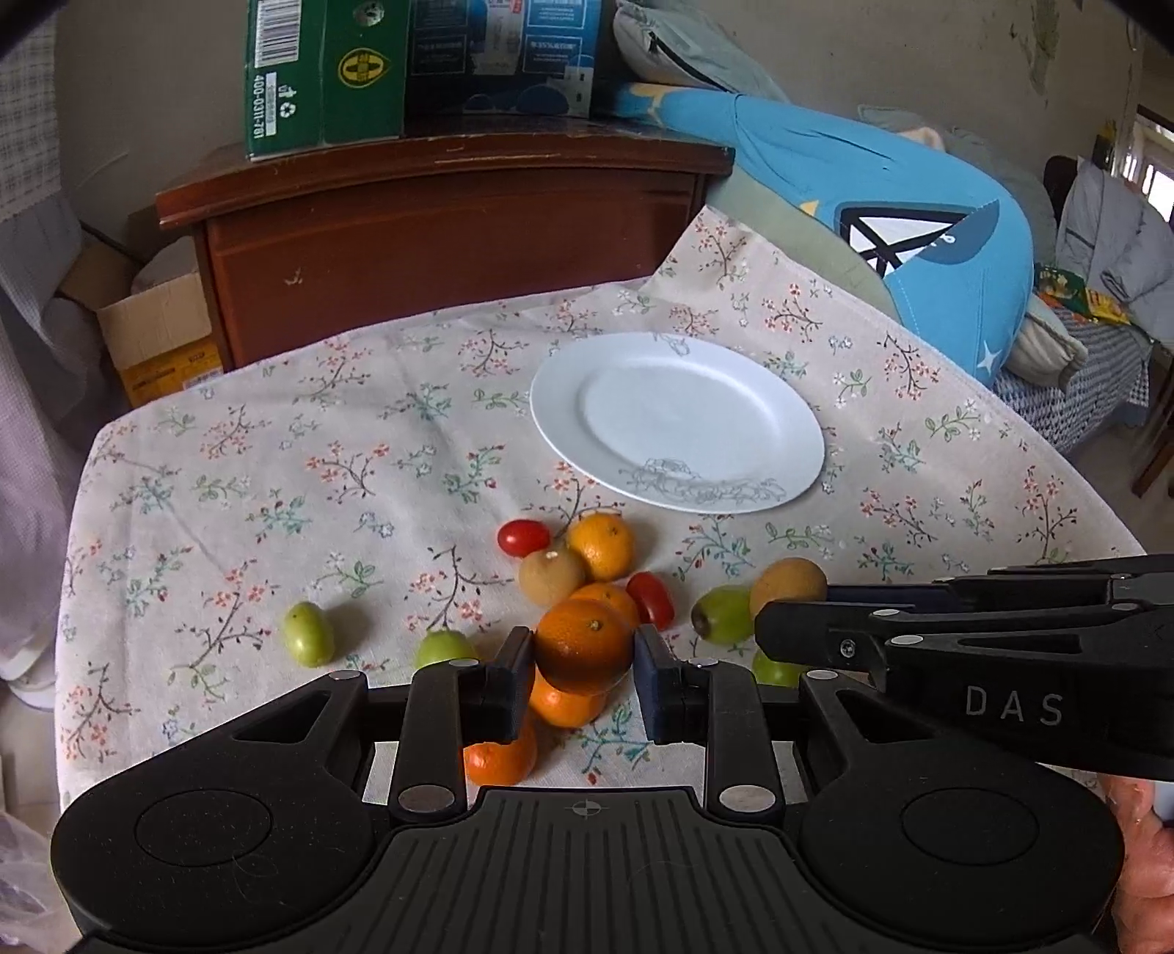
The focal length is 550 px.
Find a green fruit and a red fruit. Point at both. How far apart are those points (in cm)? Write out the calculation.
Green fruit: pixel (723, 621), depth ≈ 23.7 cm
Red fruit: pixel (650, 594), depth ≈ 25.0 cm
Difference across the image ≈ 3.4 cm
Depth difference = 25.0 − 23.7 = 1.3 cm
Distance = √(difference across the image² + depth difference²) = √(3.4² + 1.3²) = 3.6 cm
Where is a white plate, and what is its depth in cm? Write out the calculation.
Pixel: (674, 422)
Edges: (531, 386), (823, 459)
Size in the image = √((823 − 531)² + (459 − 386)²) = 301 px
Physical size ≈ 20.4 cm
Depth = focal length × physical size ÷ size in the image = 550 × 20.4 ÷ 301 = 37.3 cm
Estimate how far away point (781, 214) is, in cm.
41.5
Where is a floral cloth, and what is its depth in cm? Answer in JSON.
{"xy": [352, 475], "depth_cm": 30.6}
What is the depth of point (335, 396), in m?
0.357
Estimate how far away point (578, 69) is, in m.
0.478
